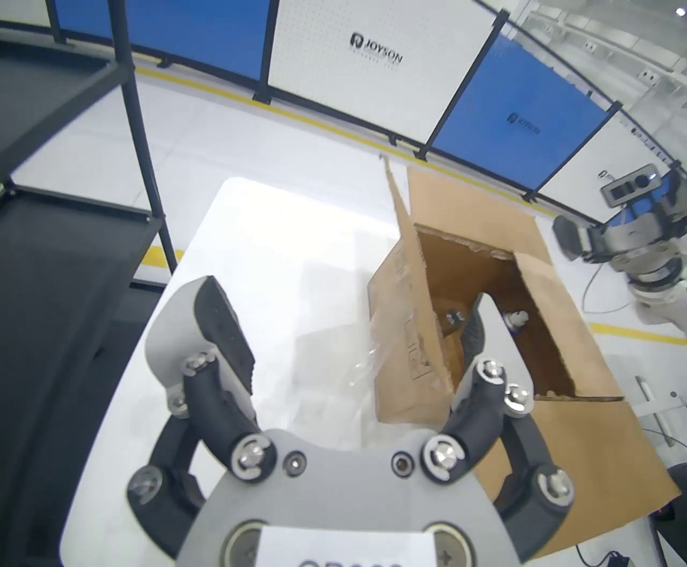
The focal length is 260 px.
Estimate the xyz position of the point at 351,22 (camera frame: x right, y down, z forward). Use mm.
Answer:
(12, -1762, 1624)

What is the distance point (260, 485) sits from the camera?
0.06 metres

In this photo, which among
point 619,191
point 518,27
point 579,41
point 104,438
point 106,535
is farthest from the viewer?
point 579,41

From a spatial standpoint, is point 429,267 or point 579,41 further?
point 579,41

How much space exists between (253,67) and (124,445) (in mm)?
2414

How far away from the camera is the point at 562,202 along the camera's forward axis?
2.77 meters

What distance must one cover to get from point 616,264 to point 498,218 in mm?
185

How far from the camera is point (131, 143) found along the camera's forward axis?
1.28 meters

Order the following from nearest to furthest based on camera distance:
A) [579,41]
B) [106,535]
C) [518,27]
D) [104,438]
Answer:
[106,535] → [104,438] → [518,27] → [579,41]

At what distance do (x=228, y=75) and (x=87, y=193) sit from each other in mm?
1454

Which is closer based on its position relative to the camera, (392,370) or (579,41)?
(392,370)

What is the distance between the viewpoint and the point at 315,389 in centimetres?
34.7

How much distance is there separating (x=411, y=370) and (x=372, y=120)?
2.36 metres

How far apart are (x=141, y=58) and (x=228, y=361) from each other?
2865mm

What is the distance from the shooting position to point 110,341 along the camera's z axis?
654 mm

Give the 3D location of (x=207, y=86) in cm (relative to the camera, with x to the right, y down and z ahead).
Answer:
(-107.4, -149.1, 184.9)

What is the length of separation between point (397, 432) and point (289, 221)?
16.13 inches

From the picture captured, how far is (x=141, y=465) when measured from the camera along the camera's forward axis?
0.793 ft

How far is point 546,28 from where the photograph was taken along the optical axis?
1937mm

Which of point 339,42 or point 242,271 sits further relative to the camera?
point 339,42

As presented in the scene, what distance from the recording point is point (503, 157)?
240.1 centimetres

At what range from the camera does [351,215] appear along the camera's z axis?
0.59 metres

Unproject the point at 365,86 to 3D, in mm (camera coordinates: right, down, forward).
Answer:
(128, -1528, 1930)
